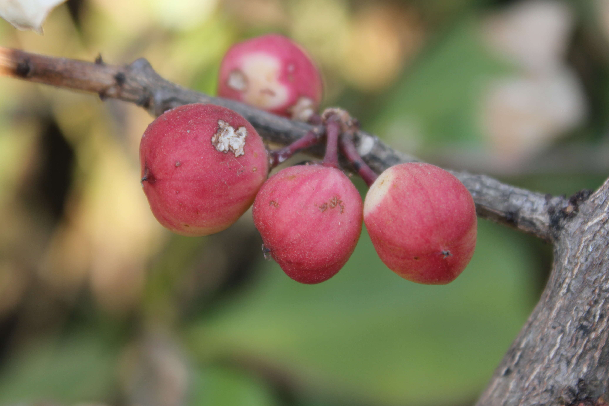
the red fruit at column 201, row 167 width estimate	1.1 centimetres.
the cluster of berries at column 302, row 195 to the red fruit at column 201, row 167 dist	0.8 centimetres.
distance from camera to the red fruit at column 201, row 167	5.6 centimetres.
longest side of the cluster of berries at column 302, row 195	2.8 centimetres.
